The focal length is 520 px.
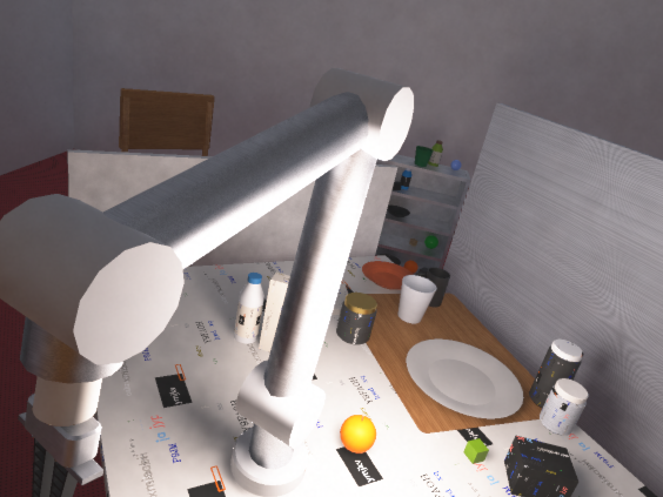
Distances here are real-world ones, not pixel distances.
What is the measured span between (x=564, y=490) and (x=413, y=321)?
555 mm

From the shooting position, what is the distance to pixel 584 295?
1421 millimetres

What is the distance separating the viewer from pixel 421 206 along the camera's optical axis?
2.685 meters

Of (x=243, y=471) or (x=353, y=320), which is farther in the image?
(x=353, y=320)

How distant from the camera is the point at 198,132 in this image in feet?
8.069

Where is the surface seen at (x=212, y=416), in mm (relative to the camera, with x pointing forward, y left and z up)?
(951, 217, -306)

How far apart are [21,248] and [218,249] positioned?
1158mm

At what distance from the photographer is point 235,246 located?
5.030 feet

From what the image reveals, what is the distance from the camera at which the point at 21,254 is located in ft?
1.172

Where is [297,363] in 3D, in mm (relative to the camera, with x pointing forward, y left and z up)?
(756, 49, -167)

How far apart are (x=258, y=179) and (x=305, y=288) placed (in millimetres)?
267

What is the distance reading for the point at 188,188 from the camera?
437 millimetres

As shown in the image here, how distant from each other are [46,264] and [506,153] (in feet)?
4.996

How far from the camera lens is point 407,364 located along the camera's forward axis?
1172mm

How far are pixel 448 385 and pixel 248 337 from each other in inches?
18.04

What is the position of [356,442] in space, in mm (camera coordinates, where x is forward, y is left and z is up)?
(909, -44, -339)

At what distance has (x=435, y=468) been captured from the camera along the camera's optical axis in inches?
37.16

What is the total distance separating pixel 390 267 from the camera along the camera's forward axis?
162.7 cm

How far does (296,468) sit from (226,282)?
64.0cm

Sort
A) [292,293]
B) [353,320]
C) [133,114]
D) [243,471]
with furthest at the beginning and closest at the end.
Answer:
1. [133,114]
2. [353,320]
3. [243,471]
4. [292,293]

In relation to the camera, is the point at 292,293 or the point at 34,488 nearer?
the point at 34,488

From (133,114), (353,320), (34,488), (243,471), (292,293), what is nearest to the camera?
(34,488)
